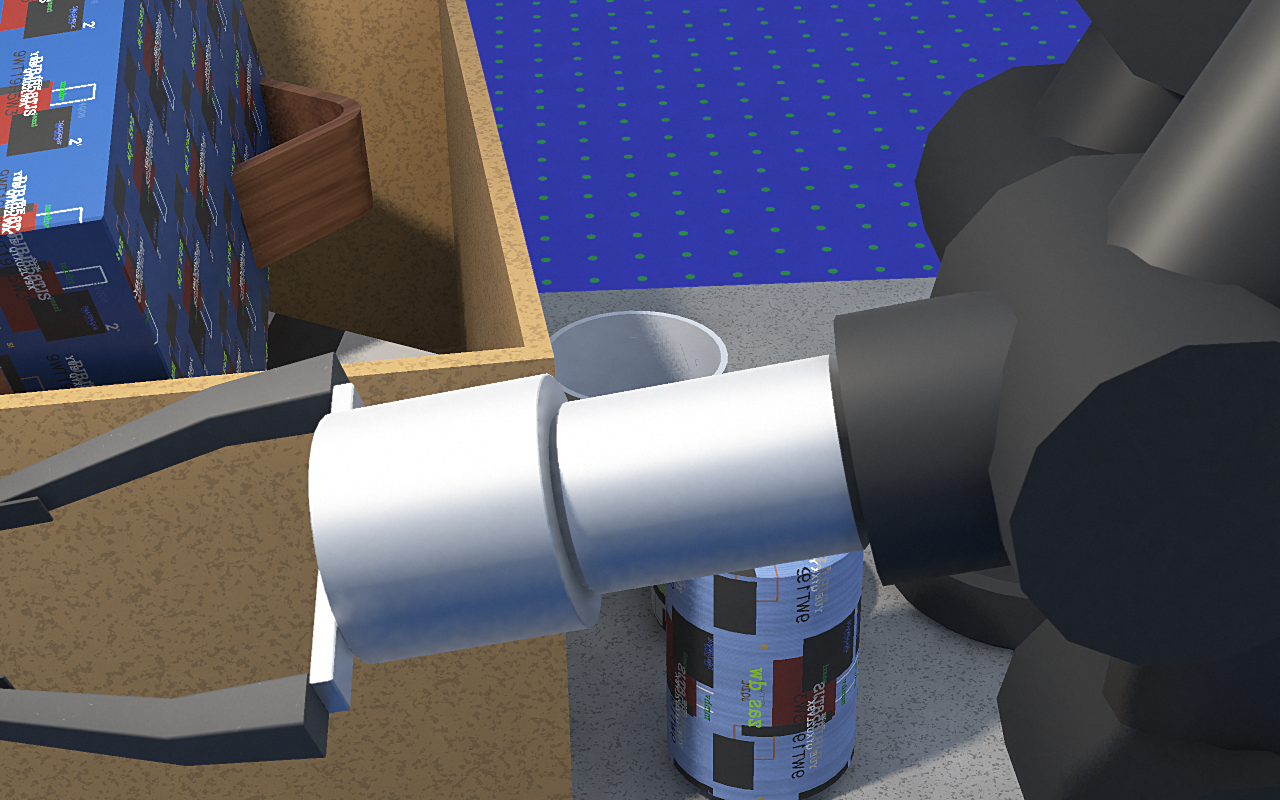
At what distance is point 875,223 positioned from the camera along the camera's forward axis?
2.77 metres

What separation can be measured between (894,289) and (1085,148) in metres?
0.36

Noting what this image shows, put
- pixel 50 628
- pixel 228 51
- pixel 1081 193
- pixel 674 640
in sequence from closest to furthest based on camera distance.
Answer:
1. pixel 1081 193
2. pixel 50 628
3. pixel 674 640
4. pixel 228 51

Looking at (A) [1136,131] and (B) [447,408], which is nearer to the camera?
(B) [447,408]

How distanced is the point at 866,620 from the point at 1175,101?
0.26 m

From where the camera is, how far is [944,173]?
89.7 cm

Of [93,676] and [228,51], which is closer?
[93,676]

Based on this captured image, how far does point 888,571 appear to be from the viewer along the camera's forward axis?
0.52m

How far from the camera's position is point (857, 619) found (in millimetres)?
823

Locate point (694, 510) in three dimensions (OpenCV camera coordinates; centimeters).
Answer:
(1.3, 2.7, 52.1)

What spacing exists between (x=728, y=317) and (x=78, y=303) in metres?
0.55

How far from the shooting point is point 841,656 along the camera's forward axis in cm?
81.8

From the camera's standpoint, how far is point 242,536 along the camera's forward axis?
0.73m

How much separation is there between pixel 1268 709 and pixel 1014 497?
0.15m

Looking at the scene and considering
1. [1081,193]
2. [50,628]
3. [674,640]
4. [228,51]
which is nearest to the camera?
[1081,193]

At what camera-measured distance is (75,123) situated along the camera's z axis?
2.259 feet

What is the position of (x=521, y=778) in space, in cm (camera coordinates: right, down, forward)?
(-4.4, 13.9, 80.0)

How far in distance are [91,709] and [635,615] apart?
440mm

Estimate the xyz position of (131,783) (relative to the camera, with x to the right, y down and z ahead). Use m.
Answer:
(-0.181, 0.136, 0.773)

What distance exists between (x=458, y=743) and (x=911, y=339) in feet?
1.09

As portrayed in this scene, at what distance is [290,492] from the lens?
72.1 centimetres

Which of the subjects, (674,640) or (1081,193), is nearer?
(1081,193)

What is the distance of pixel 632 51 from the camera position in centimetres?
327.5
